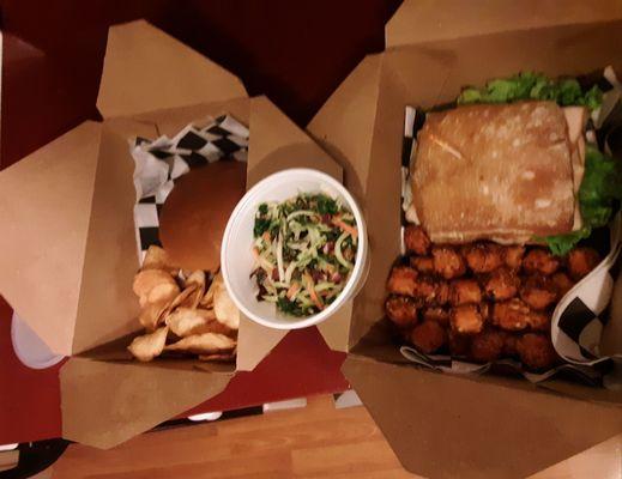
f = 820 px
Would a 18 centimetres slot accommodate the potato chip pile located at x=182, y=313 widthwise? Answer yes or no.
yes
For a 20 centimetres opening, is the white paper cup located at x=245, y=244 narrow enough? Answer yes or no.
yes
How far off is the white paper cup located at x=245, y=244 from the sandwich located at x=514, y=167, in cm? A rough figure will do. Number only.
19
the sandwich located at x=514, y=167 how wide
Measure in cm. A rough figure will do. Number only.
14
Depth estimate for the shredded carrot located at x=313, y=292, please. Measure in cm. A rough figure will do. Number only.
55
